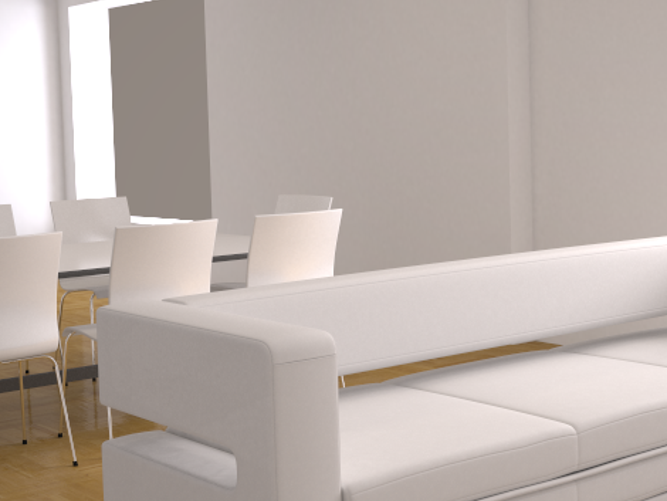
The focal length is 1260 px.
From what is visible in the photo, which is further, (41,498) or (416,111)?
(416,111)

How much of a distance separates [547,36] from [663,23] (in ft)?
2.67

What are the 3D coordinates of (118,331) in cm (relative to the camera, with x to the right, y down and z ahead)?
(-54, 20, 317)

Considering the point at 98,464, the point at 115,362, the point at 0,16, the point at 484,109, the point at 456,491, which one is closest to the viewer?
the point at 456,491

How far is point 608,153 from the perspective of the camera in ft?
22.5

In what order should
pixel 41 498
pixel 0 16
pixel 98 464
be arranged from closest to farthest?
1. pixel 41 498
2. pixel 98 464
3. pixel 0 16

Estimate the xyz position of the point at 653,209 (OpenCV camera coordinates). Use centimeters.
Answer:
(170, -22, 665)

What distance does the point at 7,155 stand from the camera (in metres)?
11.4

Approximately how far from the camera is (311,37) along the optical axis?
8594mm

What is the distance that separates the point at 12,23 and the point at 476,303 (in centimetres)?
849

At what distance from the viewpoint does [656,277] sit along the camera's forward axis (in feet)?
14.5

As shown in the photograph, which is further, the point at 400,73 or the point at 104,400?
the point at 400,73

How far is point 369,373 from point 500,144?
162 cm

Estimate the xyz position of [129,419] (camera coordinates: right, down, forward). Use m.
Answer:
(-0.92, 0.76, 5.74)

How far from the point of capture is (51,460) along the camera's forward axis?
5064 millimetres

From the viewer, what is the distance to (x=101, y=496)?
455 centimetres

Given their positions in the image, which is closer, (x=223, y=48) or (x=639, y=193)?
(x=639, y=193)

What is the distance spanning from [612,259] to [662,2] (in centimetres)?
268

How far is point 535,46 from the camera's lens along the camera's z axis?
284 inches

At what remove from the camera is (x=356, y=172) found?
8326 mm

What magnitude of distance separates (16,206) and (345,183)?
427 centimetres

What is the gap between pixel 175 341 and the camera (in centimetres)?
295

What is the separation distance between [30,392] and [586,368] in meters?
3.43
